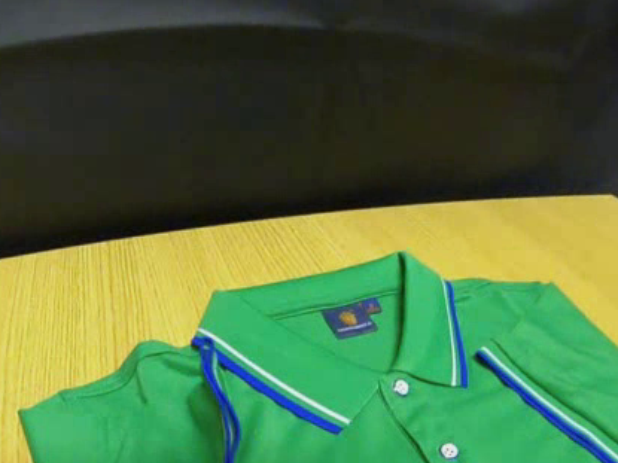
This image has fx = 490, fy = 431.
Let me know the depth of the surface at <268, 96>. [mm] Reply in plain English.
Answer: About 332 millimeters.
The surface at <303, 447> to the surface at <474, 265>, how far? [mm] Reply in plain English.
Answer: That's roughly 220 millimeters.
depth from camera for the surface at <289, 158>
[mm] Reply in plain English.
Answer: It's 370 millimeters away.
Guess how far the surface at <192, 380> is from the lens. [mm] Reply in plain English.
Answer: I'd say 202 millimeters.
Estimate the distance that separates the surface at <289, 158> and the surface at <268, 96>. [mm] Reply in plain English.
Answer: The distance is about 62 millimeters.
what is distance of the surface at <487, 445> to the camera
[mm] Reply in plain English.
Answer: Close to 188 millimeters.
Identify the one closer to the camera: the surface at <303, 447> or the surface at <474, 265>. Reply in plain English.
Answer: It's the surface at <303, 447>.
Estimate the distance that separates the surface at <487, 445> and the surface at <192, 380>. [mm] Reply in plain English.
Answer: Just about 143 millimeters.
